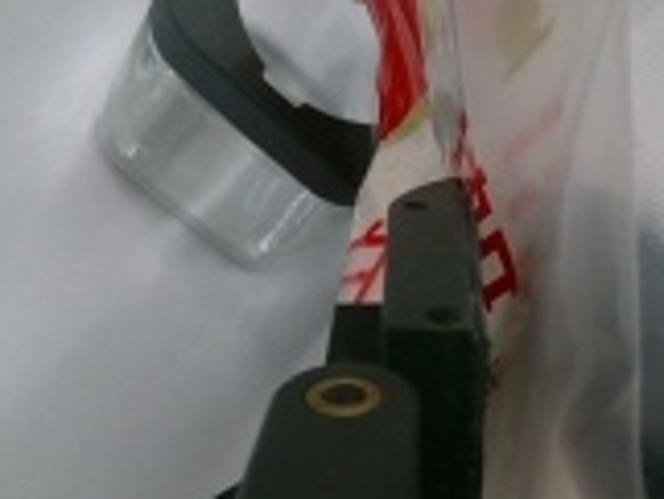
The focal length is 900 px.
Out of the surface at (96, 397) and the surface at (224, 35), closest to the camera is the surface at (224, 35).
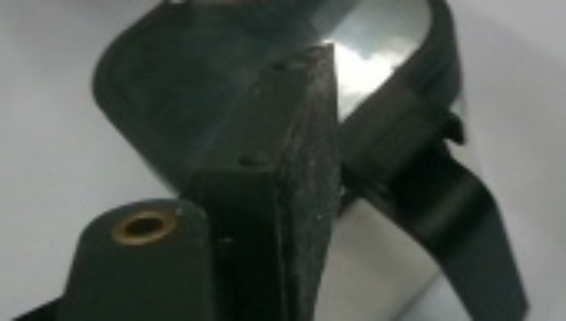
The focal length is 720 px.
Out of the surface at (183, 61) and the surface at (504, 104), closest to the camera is the surface at (183, 61).
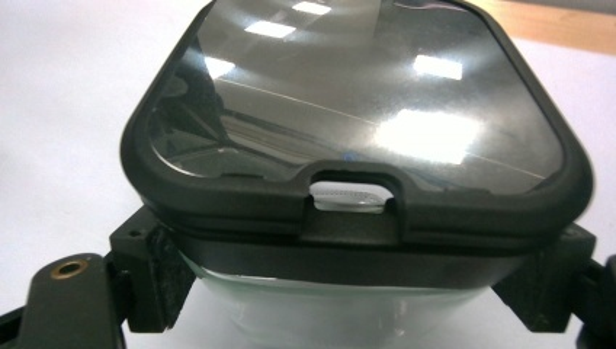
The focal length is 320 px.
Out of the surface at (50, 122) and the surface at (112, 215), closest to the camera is the surface at (112, 215).
